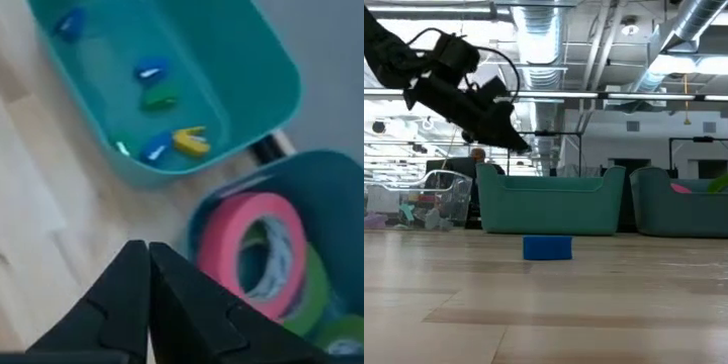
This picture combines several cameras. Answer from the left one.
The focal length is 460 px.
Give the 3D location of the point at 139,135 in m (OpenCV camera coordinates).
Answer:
(-0.048, -0.051, 0.506)

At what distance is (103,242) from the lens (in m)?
0.464

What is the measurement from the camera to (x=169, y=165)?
0.500 meters

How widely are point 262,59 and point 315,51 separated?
1360mm

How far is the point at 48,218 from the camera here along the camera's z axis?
45.4 centimetres

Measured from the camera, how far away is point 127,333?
63 mm

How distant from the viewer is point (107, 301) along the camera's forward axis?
72 mm

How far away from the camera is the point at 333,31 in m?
1.777

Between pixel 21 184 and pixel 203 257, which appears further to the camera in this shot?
pixel 21 184

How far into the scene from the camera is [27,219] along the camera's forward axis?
17.63 inches

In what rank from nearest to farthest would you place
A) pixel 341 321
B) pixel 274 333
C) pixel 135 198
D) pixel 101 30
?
pixel 274 333 < pixel 341 321 < pixel 135 198 < pixel 101 30

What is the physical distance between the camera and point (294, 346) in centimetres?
6.3

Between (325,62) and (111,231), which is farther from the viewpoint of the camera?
(325,62)

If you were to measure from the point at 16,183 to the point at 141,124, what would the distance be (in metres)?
0.152

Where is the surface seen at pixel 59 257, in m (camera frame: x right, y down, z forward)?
(-0.123, 0.076, 0.447)

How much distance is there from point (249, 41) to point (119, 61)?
0.485 feet

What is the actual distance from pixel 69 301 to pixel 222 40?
0.316 m

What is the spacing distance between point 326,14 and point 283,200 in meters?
1.554

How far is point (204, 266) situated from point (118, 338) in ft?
1.138

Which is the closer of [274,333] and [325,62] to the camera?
[274,333]

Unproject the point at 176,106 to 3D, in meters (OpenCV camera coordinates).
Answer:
(-0.009, -0.087, 0.528)

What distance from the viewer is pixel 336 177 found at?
443 mm

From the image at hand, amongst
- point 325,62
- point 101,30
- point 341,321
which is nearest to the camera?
point 341,321
